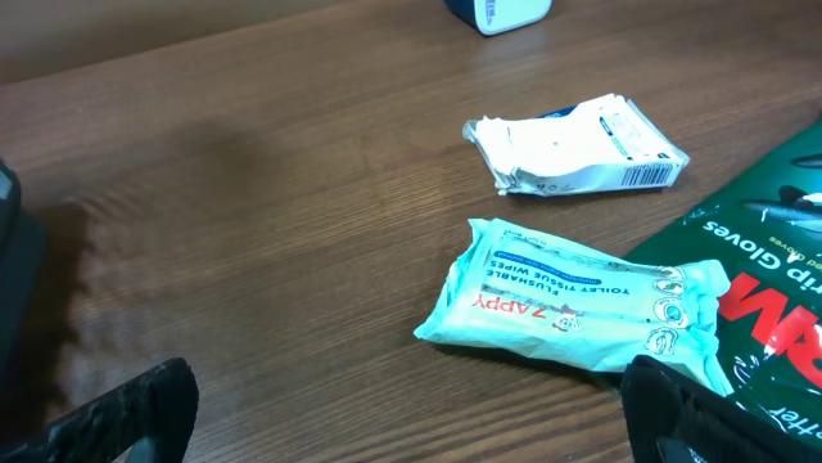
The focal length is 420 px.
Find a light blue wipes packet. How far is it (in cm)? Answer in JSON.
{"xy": [543, 300], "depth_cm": 18.1}
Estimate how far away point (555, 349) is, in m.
0.175
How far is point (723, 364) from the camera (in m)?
0.178
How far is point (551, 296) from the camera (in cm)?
18.2
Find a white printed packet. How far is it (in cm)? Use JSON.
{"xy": [592, 147], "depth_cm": 26.8}
